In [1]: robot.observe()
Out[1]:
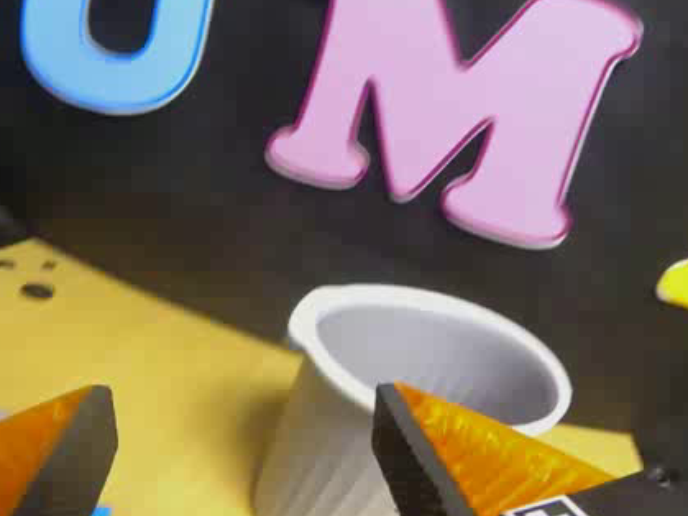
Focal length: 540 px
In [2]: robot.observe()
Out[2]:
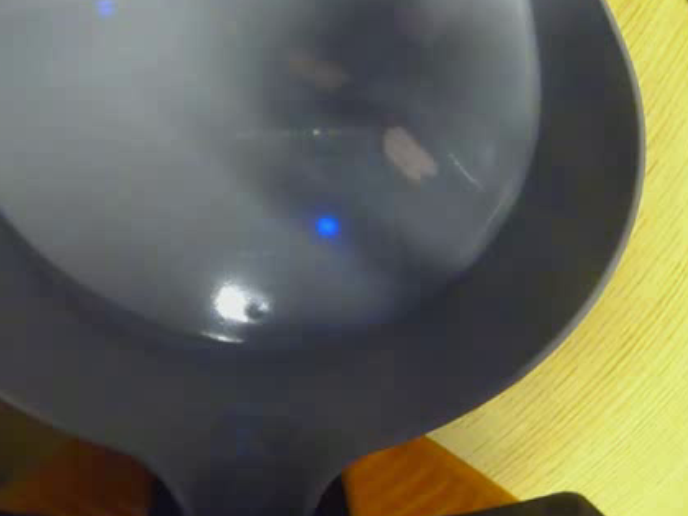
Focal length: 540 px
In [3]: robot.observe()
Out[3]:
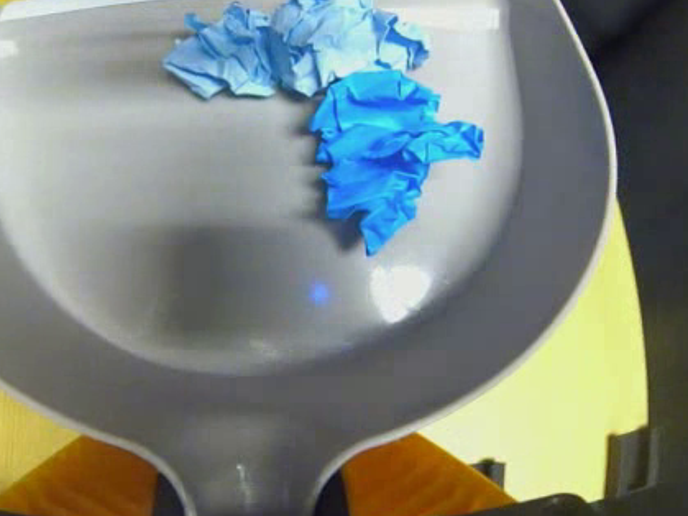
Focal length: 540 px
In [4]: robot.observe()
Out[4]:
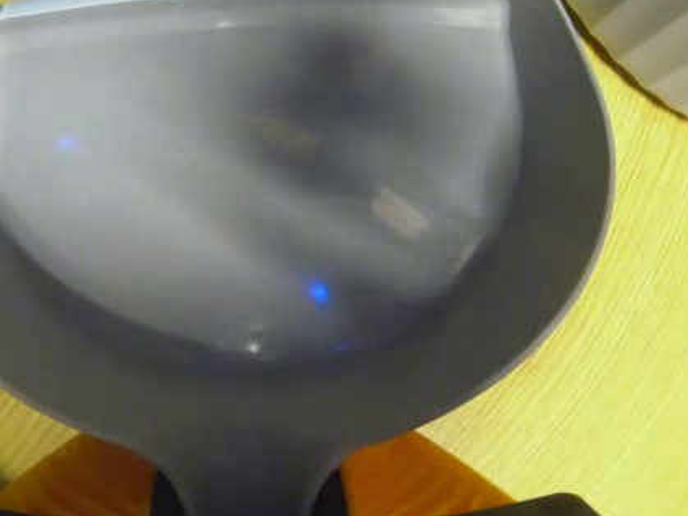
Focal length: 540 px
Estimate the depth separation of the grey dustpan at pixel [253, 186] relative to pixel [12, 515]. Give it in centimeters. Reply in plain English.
Depth-wise, the grey dustpan at pixel [253, 186] exceeds pixel [12, 515] by 8.7cm.
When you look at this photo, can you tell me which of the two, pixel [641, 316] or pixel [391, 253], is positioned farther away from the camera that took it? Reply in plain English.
Between pixel [641, 316] and pixel [391, 253], the greater distance from the camera belongs to pixel [641, 316].
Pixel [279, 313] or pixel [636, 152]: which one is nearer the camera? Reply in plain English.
When pixel [279, 313] and pixel [636, 152] are compared by distance to the camera, the closer is pixel [279, 313].
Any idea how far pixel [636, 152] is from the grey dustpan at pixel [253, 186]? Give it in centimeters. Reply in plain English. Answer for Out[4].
The real-world distance between pixel [636, 152] and the grey dustpan at pixel [253, 186] is approximately 17.2cm.
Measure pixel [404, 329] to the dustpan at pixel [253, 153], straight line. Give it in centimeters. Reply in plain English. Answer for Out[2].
The estimated distance from the dustpan at pixel [253, 153] to pixel [404, 329] is 7.3cm.
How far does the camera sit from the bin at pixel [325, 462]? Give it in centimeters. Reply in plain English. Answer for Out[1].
The depth of the bin at pixel [325, 462] is 35.6cm.
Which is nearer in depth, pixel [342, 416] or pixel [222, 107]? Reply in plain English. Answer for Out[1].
Measured from the camera, the closer of pixel [342, 416] and pixel [222, 107] is pixel [342, 416].
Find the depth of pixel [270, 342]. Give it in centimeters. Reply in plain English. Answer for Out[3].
Pixel [270, 342] appears at a camera distance of 15.4cm.
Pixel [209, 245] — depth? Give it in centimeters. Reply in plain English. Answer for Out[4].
Pixel [209, 245] is at a depth of 15.3cm.
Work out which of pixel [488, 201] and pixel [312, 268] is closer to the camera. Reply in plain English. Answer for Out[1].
Pixel [488, 201] and pixel [312, 268] differ in depth, and the closer of them is pixel [488, 201].
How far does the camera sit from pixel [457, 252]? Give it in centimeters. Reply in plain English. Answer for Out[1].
The z-distance from the camera to pixel [457, 252] is 63.9cm.
